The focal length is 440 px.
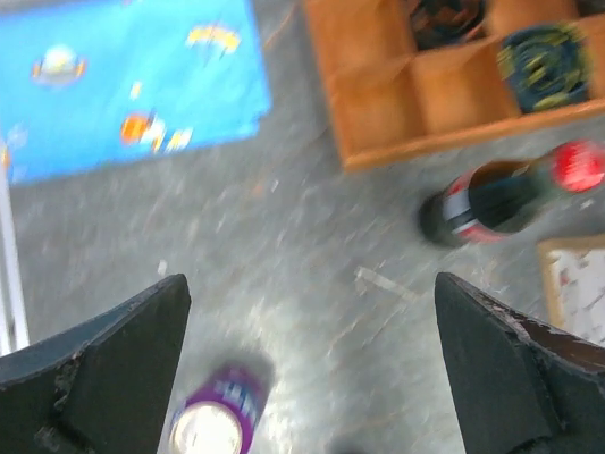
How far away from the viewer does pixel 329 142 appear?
470 millimetres

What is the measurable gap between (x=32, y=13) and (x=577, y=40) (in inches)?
22.35

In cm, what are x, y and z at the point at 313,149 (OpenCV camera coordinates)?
(1.2, -8.2, 47.0)

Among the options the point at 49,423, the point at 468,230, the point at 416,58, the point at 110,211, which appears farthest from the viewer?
the point at 110,211

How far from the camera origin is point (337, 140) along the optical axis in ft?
1.541

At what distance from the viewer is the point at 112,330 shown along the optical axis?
0.096 meters

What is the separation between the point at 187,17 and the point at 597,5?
1.359 feet

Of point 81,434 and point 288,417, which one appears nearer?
point 81,434

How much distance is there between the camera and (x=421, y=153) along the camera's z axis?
1.501ft

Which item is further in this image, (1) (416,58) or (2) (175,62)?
(2) (175,62)

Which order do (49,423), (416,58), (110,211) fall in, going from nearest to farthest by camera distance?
(49,423), (416,58), (110,211)

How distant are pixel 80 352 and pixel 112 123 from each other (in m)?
0.437

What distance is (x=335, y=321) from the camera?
0.453 meters

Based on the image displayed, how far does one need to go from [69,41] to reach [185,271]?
280mm

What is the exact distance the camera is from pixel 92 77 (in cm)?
47.5

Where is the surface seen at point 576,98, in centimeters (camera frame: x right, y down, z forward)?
(26.3, -12.4, 41.2)

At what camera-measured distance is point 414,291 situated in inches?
17.83

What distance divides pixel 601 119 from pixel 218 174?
417mm

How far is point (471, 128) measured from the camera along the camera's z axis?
419 mm

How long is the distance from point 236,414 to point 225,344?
118 mm

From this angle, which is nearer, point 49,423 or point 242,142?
point 49,423

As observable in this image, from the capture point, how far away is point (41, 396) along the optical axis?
70 mm

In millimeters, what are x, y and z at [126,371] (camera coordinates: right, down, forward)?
(-39, 32, 101)
